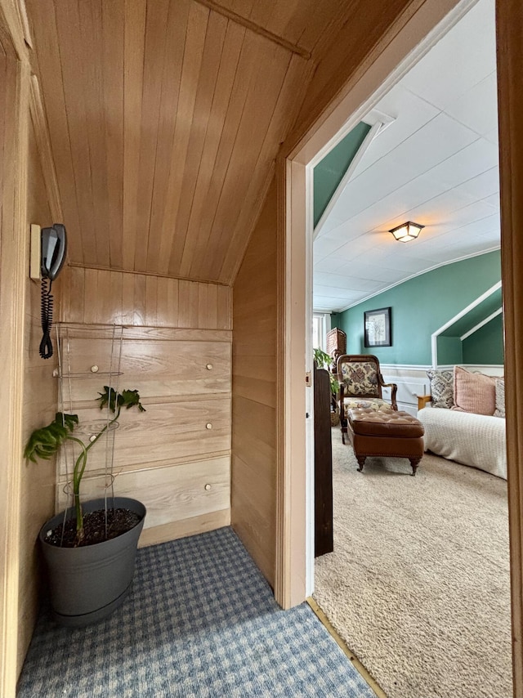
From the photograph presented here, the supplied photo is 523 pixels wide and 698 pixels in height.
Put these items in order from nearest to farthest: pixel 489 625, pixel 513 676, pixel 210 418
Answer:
1. pixel 513 676
2. pixel 489 625
3. pixel 210 418

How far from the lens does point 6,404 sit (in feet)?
2.87

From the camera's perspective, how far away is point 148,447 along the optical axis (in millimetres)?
1739

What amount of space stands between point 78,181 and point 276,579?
80.1 inches

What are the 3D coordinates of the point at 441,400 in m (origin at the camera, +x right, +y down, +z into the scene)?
(2.15, 0.62, 3.42)

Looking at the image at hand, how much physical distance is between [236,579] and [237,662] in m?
0.40

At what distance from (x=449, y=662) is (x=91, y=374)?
2.03 m

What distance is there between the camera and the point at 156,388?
1.78 metres

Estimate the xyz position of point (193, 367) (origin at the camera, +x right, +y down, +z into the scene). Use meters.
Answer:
(-0.45, 0.12, 1.88)

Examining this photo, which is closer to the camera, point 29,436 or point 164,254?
point 29,436

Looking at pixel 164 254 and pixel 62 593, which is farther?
pixel 164 254

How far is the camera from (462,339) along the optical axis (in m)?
4.27

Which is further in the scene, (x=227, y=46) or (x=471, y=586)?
(x=471, y=586)

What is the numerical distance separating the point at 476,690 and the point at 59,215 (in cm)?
255

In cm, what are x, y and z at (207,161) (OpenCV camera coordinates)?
(-25, -88, 134)

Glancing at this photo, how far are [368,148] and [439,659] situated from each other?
2589 millimetres

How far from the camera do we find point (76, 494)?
1272 millimetres

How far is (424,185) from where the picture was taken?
2.30 m

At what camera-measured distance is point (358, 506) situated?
2174 mm

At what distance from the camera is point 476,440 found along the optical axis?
2758 mm

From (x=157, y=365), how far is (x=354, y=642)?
5.27 ft

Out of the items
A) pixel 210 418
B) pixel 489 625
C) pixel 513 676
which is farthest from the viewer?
pixel 210 418

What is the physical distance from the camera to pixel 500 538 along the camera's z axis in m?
1.79
